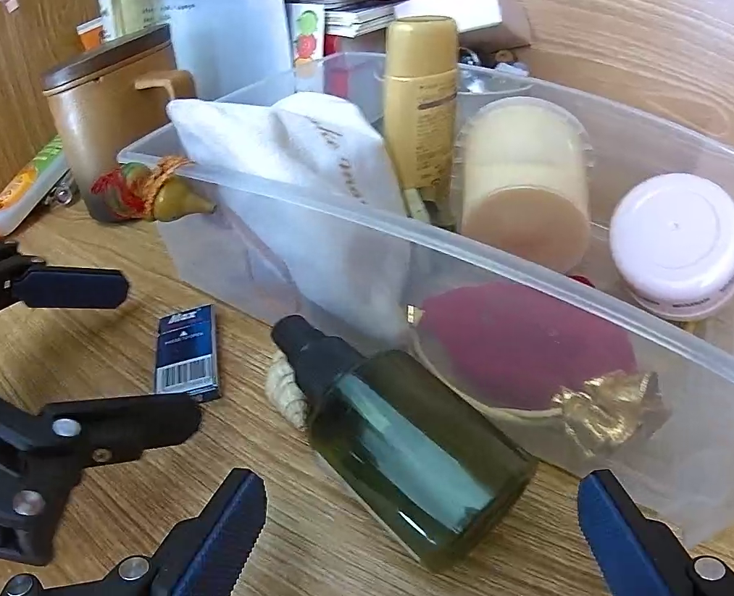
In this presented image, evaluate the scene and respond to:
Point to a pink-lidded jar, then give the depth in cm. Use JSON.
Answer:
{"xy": [677, 245], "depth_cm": 14.3}

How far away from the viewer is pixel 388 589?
0.353 feet

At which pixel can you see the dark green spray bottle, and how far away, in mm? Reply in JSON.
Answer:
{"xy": [413, 444], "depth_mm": 104}

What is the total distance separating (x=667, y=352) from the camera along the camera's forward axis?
0.07 m

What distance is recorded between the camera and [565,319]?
89mm

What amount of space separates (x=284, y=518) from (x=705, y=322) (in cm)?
19.1

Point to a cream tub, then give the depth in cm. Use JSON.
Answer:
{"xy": [525, 183], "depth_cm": 15.5}

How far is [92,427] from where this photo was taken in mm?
103

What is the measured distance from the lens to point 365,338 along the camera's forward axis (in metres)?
0.15

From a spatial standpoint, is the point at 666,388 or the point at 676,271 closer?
the point at 666,388

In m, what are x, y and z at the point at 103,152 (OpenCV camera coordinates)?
(-0.159, -0.091, 0.225)

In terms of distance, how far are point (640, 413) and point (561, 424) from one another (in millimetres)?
30

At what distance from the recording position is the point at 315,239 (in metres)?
0.13

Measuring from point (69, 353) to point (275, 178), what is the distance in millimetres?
146

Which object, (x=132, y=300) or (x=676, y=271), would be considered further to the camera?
(x=132, y=300)

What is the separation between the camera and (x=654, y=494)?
0.11m

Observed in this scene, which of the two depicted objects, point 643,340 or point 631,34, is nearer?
point 643,340

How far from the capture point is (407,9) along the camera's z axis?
0.26 m

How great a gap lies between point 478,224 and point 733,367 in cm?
11.7

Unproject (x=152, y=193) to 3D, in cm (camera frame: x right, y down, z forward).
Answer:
(-7.3, -3.7, 13.7)

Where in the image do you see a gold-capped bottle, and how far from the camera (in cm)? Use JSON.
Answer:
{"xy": [420, 96], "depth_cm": 17.6}
